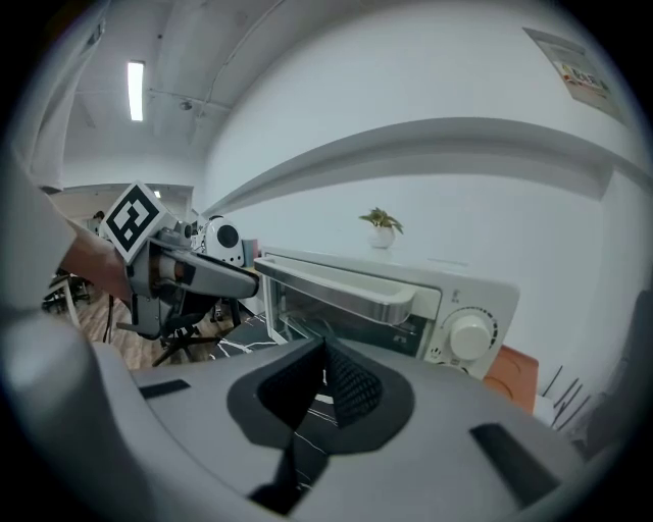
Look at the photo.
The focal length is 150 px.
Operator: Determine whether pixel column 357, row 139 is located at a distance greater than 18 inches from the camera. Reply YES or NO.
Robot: YES
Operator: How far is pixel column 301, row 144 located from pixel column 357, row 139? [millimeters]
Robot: Around 348 millimeters
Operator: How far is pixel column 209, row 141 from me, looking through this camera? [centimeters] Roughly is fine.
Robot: Around 227 centimeters
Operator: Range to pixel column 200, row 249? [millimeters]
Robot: Around 979 millimeters
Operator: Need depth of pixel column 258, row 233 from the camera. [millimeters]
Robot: Around 1369 millimeters
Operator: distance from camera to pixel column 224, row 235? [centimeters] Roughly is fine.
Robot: Around 102 centimeters
